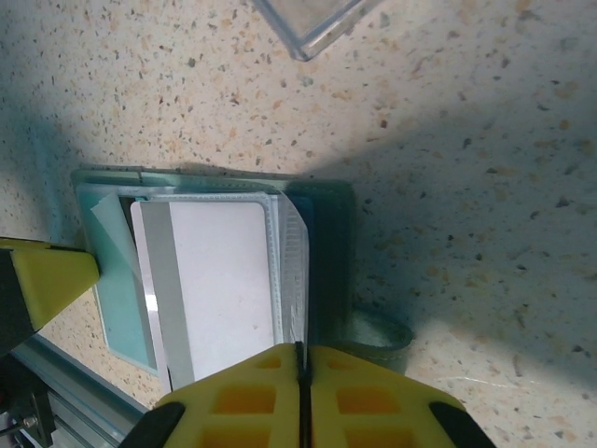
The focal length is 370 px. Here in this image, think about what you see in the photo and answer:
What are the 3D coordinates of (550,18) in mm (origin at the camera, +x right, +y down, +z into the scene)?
(52, -44, 75)

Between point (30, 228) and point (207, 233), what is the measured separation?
18.8cm

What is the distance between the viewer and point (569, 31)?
0.243 feet

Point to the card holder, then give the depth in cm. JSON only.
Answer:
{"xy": [326, 198], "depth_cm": 11.4}

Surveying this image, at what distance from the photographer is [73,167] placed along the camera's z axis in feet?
0.647

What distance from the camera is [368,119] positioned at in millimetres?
102

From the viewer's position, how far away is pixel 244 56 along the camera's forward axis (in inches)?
4.68

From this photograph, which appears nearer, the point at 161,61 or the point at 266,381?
the point at 266,381

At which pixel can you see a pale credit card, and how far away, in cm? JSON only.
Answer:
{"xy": [219, 281], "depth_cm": 13.9}

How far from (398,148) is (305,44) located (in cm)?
4.2

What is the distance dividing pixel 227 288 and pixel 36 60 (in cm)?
16.5

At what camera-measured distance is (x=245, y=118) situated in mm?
125

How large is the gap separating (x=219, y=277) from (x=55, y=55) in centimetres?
14.5

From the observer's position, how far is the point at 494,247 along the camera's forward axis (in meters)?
0.092

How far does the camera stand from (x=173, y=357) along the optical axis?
6.07 inches

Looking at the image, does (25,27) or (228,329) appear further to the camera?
(25,27)

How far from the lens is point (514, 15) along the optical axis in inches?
3.08

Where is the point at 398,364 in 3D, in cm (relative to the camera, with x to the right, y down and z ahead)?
(3.0, 4.2, 11.1)

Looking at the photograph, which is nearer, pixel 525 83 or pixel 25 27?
pixel 525 83
